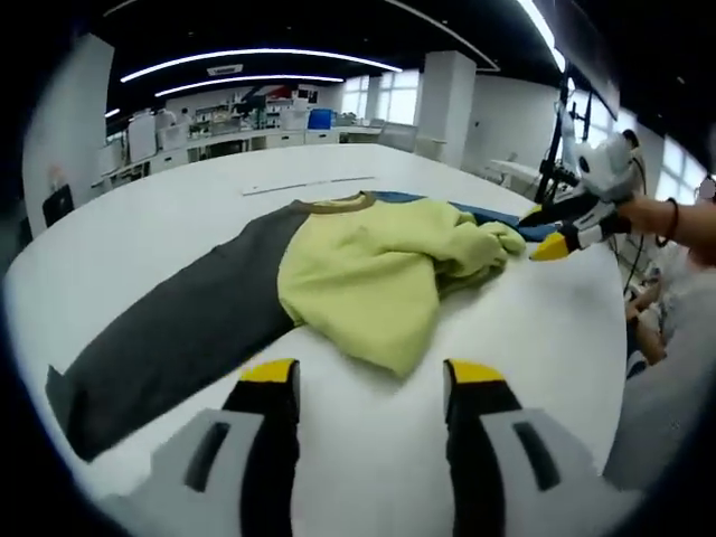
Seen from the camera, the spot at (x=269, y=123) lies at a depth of 440 cm.
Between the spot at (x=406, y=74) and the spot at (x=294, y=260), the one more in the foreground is the spot at (x=294, y=260).
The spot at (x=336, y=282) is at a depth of 17 cm.
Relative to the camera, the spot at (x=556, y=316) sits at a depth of 18 cm.
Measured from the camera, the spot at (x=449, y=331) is 17 cm away.
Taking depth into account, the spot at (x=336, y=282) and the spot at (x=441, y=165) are 80 cm apart.
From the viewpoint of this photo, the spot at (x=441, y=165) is 81 cm away.
